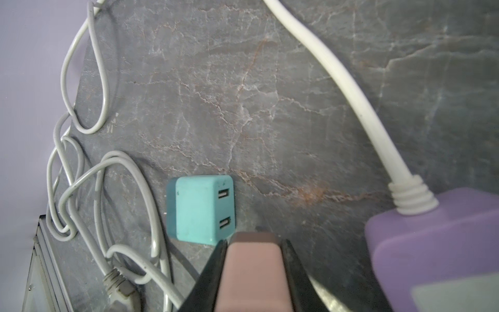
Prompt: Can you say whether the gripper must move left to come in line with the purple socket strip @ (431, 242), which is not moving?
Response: No.

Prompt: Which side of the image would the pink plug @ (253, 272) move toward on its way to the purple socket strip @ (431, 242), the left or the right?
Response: right

